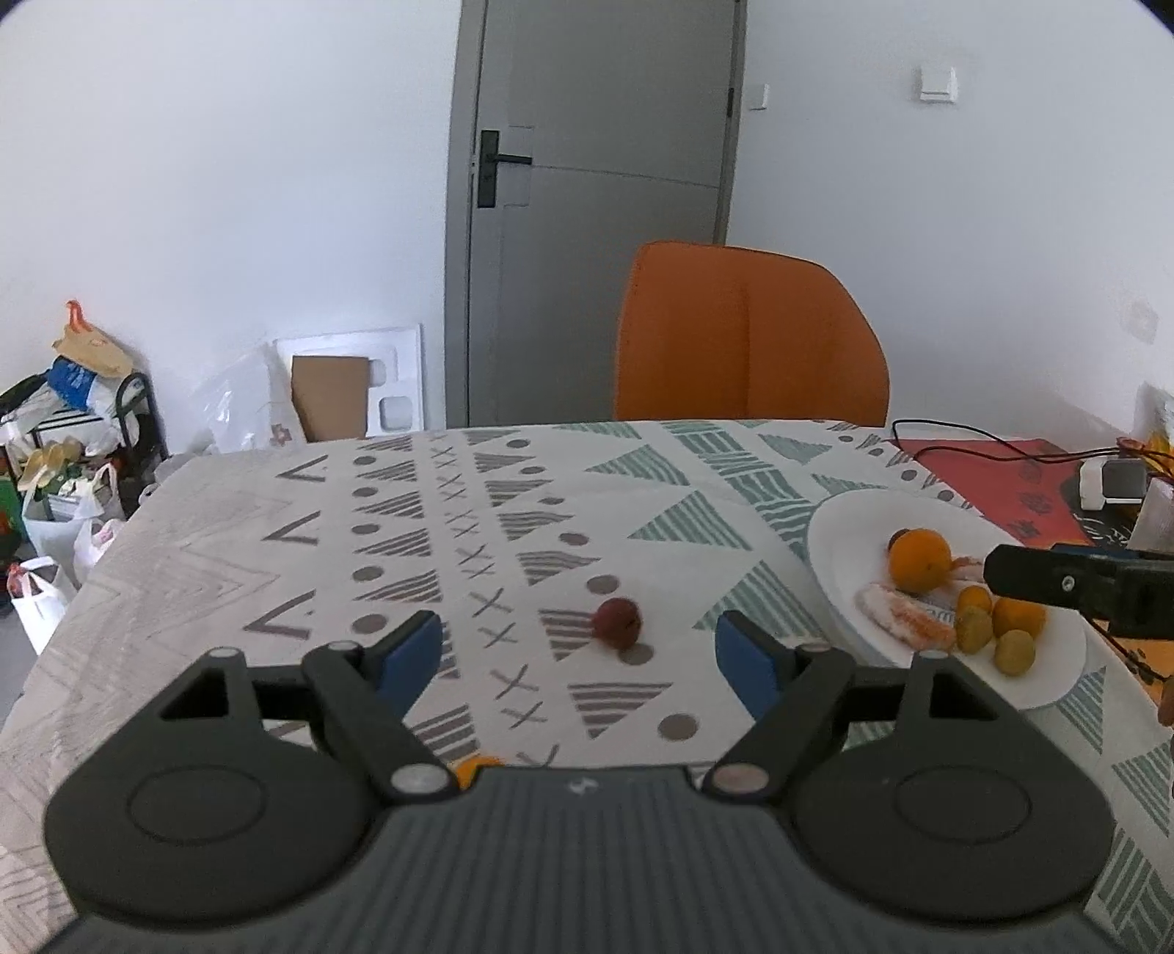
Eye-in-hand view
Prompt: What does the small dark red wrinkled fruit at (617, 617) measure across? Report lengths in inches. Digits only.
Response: 1.0

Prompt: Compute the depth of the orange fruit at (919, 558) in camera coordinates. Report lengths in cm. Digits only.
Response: 29.0

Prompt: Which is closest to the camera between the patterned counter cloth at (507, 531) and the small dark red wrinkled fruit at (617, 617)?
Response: small dark red wrinkled fruit

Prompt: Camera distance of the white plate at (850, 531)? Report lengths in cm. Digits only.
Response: 32.2

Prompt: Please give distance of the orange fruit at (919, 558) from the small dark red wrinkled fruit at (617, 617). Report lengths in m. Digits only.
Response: 0.195

